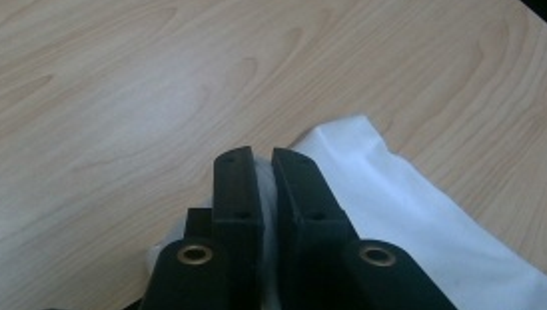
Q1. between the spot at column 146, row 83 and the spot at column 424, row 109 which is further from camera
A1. spot at column 424, row 109

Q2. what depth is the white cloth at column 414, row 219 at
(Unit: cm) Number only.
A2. 27.4

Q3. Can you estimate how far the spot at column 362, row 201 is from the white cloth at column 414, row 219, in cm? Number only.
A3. 3.3

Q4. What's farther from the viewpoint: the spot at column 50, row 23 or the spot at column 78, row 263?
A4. spot at column 50, row 23

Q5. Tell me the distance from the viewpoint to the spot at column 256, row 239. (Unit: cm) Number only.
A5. 8.0

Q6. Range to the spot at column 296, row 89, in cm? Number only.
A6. 29.8

